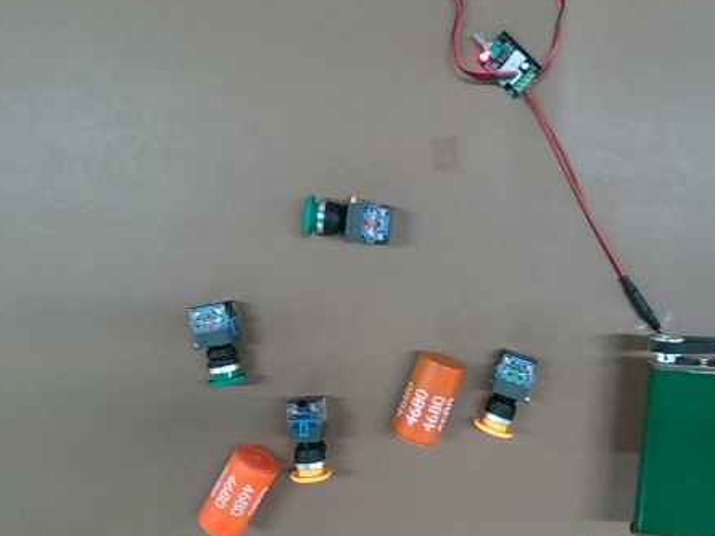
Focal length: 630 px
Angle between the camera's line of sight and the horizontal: 81 deg
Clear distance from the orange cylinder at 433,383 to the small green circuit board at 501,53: 23.7 centimeters
